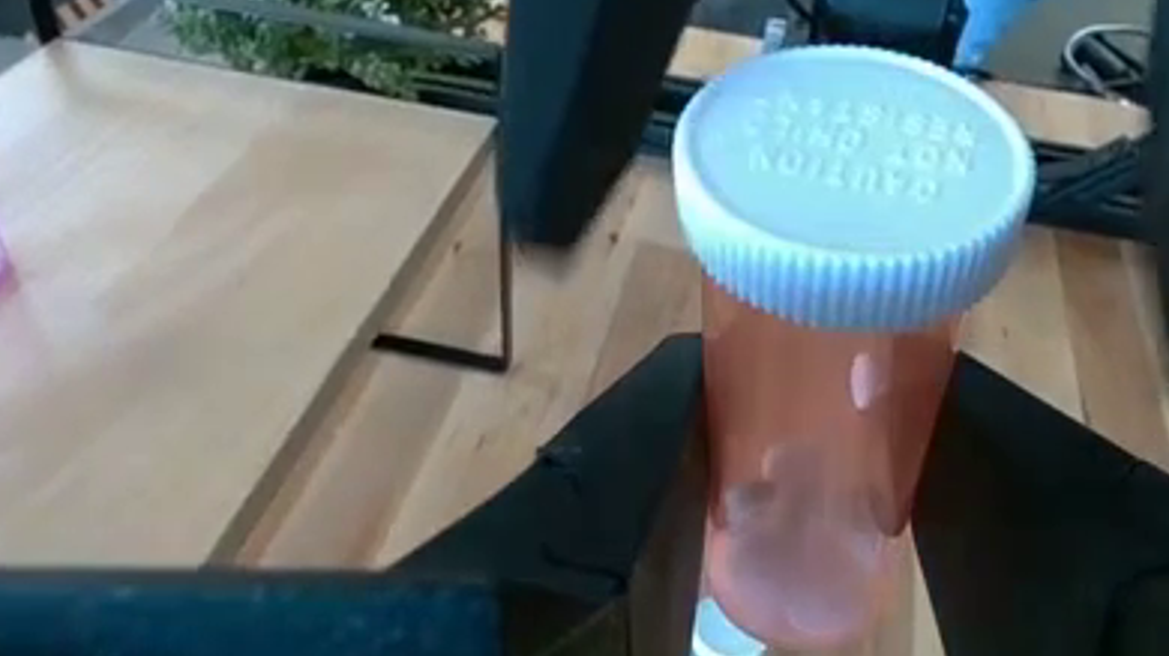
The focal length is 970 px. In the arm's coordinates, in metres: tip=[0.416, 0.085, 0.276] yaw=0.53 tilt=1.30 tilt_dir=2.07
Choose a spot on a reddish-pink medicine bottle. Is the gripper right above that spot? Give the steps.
Reddish-pink medicine bottle: pixel (822, 387)
Where the gripper would land: (821, 384)
Gap right in the image ≈ -0.004 m
Gap up in the image ≈ -0.023 m
Image right, in the arm's axes = (cos(yaw), sin(yaw)) = (cos(0.53), sin(0.53)) = (0.863, 0.506)
Image up, in the arm's axes = (-sin(yaw), cos(yaw)) = (-0.506, 0.863)
Move = gap right × image right + gap up × image up = -0.004 × (0.863, 0.506) + (-0.023) × (-0.506, 0.863) = (0.008, -0.022) m
Goal = tip + move = (0.416, 0.085) + (0.008, -0.022) = (0.424, 0.063) m
Distance to move = √(0.008² + (-0.022)²) = 0.023 m
Lined up (within 0.02 m)? 0.023 ≥ 0.02, so no
